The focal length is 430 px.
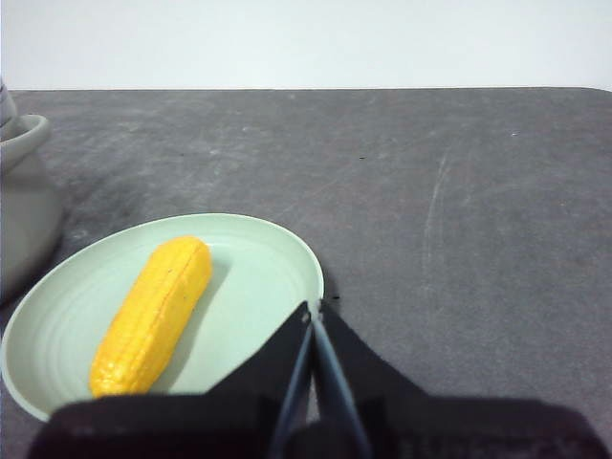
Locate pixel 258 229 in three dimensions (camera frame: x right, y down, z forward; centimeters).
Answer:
(-4.6, 0.1, 35.8)

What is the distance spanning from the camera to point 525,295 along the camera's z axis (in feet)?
1.007

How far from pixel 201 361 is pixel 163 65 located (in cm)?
68.5

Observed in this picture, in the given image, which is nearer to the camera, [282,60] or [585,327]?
[585,327]

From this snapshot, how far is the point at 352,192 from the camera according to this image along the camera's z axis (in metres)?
0.446

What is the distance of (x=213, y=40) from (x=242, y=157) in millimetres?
335

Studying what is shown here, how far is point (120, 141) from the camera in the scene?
1.977 feet

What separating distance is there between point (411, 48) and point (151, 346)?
642 millimetres

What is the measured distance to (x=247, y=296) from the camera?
0.315 m

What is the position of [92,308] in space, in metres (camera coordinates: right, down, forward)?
(-0.159, 0.058, 0.310)

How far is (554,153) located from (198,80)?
1.990ft

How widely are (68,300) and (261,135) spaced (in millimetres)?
356

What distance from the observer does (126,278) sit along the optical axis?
335mm

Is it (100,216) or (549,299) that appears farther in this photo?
(100,216)

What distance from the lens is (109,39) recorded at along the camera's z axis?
2.576 feet

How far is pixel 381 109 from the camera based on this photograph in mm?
664

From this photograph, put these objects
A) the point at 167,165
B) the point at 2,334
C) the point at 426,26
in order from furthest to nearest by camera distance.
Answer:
the point at 426,26, the point at 167,165, the point at 2,334

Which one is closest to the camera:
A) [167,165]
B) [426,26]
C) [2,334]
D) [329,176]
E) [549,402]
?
[549,402]

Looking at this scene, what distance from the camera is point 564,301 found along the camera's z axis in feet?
0.986

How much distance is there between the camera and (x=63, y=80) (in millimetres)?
849

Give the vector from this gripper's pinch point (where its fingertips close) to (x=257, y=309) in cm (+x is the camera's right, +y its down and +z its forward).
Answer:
(-3.9, 3.1, 17.0)

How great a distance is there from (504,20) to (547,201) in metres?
0.391

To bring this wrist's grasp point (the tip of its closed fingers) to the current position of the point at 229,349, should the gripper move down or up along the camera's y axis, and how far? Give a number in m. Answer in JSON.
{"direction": "down", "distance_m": 0.051}

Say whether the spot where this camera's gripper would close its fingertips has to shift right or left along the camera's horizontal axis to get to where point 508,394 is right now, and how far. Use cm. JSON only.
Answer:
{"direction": "right", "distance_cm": 10.9}

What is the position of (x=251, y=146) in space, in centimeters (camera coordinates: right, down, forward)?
(-8.2, -10.7, 56.7)

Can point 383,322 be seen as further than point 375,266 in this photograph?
No

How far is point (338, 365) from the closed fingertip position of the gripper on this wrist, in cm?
4.5
